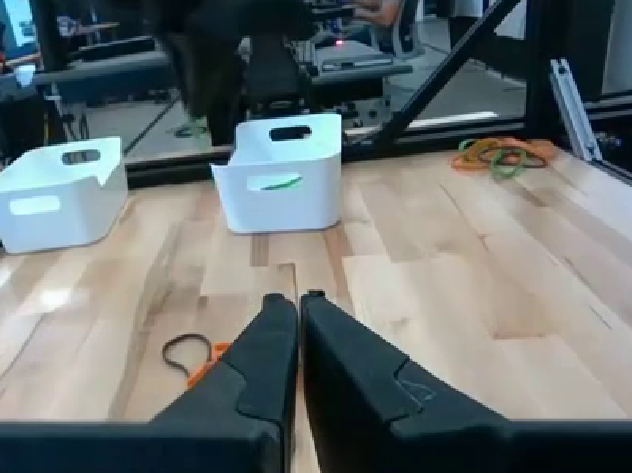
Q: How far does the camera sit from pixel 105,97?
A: Maybe 102.5 centimeters.
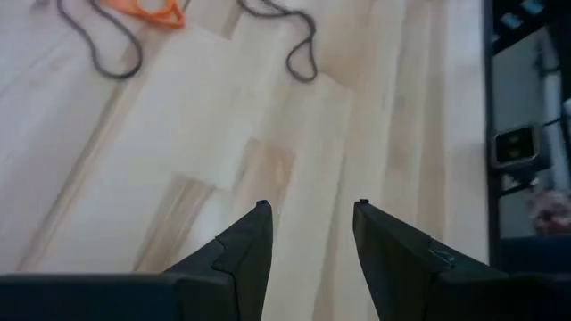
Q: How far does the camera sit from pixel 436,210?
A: Maybe 29.1 centimeters.
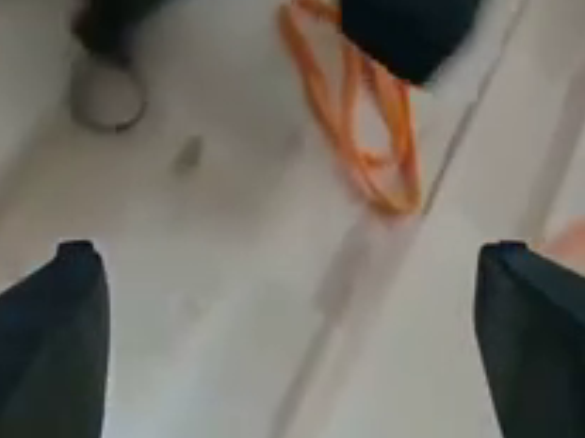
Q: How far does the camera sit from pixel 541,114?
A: Maybe 38.0 centimeters.
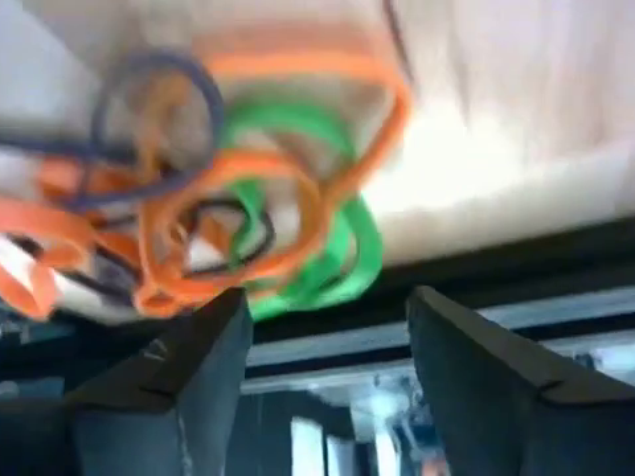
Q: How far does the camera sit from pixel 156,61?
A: Maybe 7.1 centimeters.
